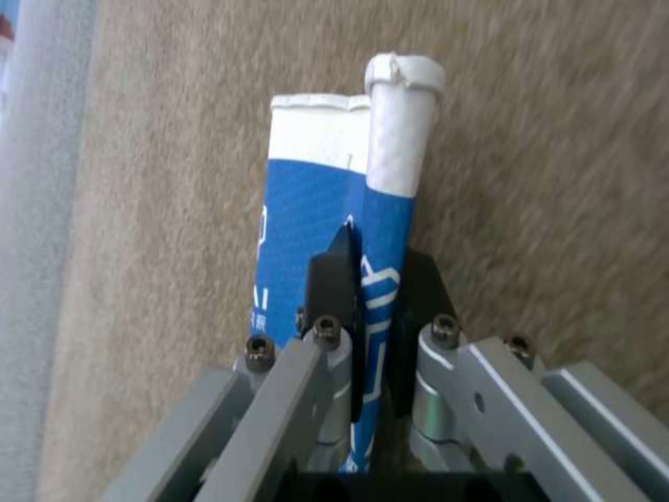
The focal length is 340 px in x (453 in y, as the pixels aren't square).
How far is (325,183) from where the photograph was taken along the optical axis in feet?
0.44

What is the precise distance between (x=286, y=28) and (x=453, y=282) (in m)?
0.14

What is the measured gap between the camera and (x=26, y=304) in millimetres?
634

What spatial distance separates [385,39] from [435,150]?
4.4 centimetres

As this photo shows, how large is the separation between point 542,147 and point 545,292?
3.0 centimetres

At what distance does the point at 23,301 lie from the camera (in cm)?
66.0

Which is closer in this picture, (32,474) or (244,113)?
(244,113)

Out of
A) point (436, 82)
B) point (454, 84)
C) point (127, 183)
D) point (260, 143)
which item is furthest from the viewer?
point (127, 183)

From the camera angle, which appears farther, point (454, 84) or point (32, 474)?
point (32, 474)

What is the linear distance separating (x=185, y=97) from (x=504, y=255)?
247 mm

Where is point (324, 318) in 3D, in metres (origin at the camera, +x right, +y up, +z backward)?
(-0.003, -0.013, -0.086)

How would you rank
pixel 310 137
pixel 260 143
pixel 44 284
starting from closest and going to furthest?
pixel 310 137
pixel 260 143
pixel 44 284

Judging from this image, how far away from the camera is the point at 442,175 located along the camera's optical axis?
4.30 inches

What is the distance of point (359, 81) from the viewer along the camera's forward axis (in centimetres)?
13.8

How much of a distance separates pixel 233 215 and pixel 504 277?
14.6cm

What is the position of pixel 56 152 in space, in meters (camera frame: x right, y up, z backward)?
(-0.527, 0.139, -0.627)

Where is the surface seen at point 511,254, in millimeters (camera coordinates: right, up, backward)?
(49, -1, -93)

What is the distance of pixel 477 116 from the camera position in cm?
10.3

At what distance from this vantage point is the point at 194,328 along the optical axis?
20.6 centimetres

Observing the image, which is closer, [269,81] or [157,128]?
[269,81]

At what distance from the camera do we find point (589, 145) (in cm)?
8.3

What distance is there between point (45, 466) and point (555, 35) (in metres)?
0.58

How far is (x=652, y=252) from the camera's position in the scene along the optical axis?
0.07 metres
